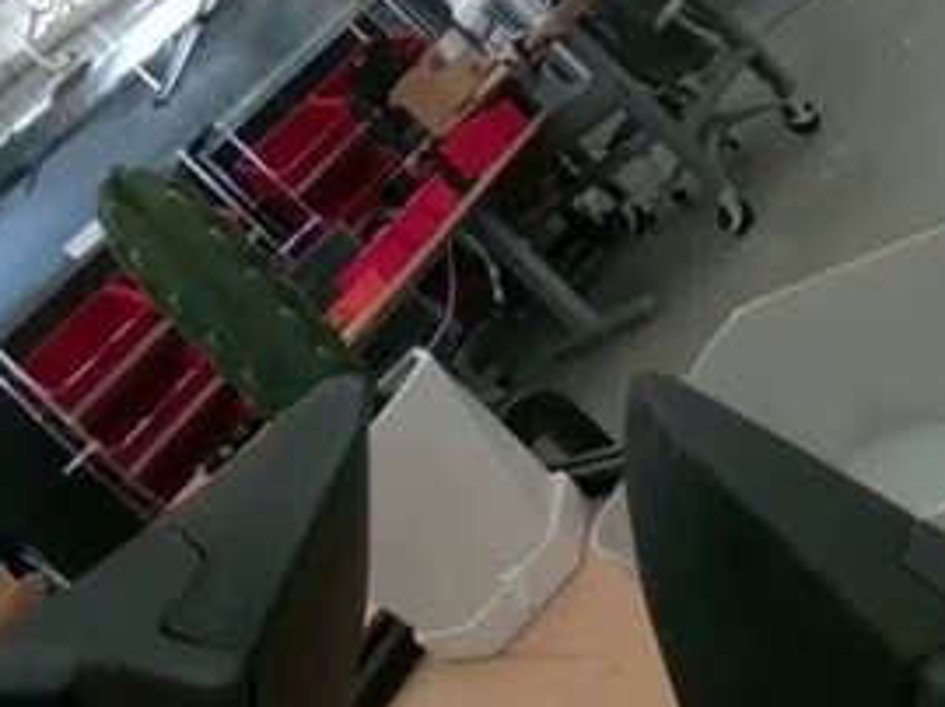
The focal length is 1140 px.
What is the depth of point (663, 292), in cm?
379.5
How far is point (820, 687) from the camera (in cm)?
6.8
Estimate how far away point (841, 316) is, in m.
0.448
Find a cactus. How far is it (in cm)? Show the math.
Pixel: (204, 271)
Edges: (177, 328), (258, 251)
Size in pixels = sqrt((258 - 177)^2 + (328 - 251)^2) = 112 px
Actual size ≈ 6.4 cm
Depth = focal length * actual size / size in pixels = 1140 * 6.4 / 112 = 65.1 cm
